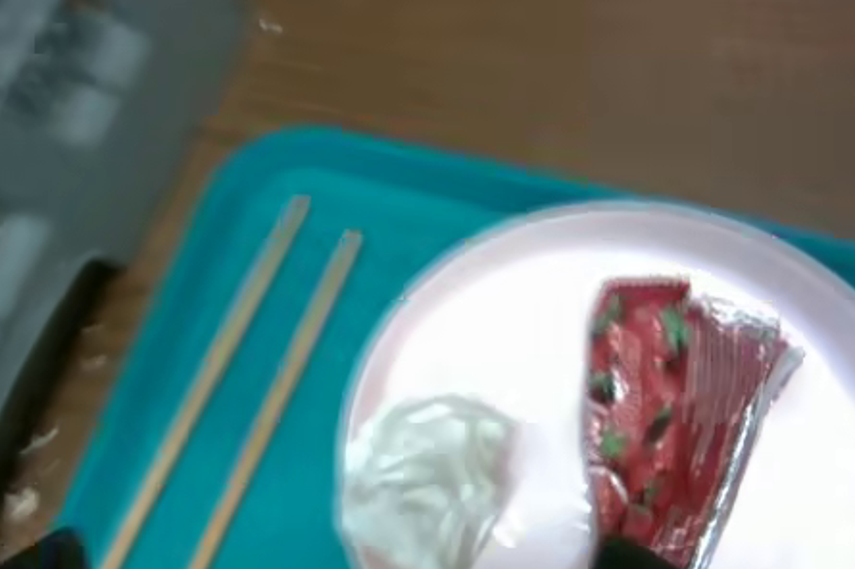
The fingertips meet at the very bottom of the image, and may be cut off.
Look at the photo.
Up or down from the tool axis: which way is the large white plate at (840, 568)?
Down.
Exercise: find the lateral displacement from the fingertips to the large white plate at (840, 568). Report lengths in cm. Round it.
Right 15 cm.
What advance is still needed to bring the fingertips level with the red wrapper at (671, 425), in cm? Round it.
Approx. 10 cm.
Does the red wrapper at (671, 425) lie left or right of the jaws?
Right.
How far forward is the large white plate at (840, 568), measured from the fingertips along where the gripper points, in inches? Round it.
Approx. 3 in.
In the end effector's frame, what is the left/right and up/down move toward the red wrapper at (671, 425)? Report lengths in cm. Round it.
Right 11 cm and down 4 cm.
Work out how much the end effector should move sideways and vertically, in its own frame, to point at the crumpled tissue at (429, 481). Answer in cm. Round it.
Right 3 cm and down 8 cm.
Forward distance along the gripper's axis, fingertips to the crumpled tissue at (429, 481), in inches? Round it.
Approx. 5 in.
